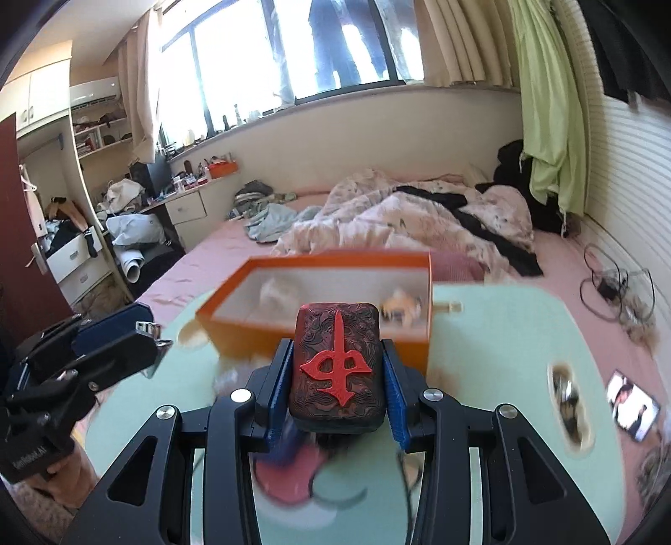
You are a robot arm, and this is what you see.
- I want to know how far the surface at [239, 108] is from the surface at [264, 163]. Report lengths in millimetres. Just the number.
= 453
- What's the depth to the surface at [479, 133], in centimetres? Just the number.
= 94.8
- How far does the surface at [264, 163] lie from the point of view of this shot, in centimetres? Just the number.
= 143.3
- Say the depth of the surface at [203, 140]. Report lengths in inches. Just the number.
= 59.3
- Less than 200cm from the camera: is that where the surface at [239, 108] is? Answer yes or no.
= Yes
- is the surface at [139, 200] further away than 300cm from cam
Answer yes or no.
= No
